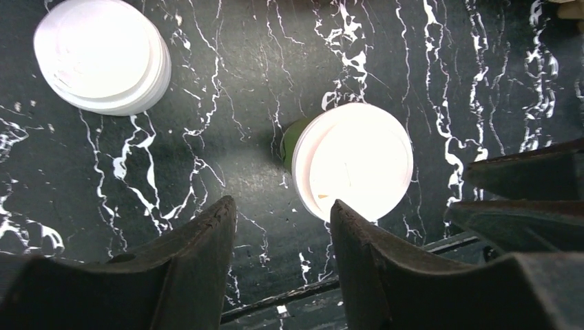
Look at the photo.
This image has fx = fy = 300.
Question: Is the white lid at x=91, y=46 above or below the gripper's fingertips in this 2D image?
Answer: above

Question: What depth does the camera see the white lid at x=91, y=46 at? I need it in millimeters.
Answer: 215

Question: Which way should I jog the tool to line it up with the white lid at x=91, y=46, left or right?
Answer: left

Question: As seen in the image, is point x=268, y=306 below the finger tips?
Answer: yes

